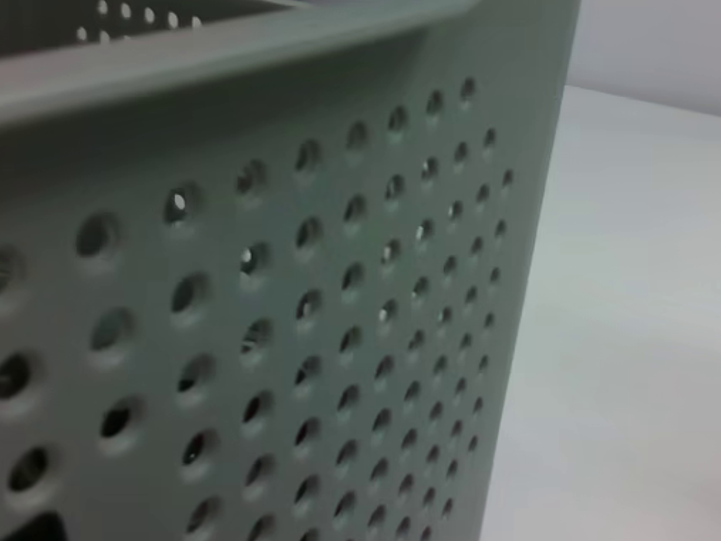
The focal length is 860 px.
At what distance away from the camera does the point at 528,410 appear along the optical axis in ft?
0.987

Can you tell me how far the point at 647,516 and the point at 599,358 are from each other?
86mm

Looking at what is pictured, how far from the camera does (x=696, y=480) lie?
0.888ft

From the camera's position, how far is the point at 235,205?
9.4 centimetres

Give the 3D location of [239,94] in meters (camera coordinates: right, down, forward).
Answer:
(-0.012, -0.018, 0.088)

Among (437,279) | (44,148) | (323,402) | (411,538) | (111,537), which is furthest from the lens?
(411,538)

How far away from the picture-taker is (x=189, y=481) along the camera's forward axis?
10.2cm

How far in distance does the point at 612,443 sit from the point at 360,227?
198 millimetres

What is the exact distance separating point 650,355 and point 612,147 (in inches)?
10.14

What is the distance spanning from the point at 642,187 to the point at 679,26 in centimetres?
20.9

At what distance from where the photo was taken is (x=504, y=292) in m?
0.174

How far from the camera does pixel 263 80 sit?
0.090 meters

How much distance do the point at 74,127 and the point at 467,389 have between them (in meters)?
0.115

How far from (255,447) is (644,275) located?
0.321 metres

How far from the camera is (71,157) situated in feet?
0.240

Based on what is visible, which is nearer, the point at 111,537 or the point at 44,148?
the point at 44,148

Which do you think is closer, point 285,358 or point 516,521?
point 285,358

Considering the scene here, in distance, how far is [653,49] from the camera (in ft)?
2.159

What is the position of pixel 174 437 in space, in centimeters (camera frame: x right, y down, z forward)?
(-2.1, 1.9, 9.7)

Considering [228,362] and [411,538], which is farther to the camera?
[411,538]

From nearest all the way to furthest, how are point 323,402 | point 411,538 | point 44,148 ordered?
point 44,148 → point 323,402 → point 411,538

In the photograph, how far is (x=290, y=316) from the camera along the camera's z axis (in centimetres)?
10.9

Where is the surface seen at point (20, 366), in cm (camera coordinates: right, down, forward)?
(-3.1, 0.9, 7.9)
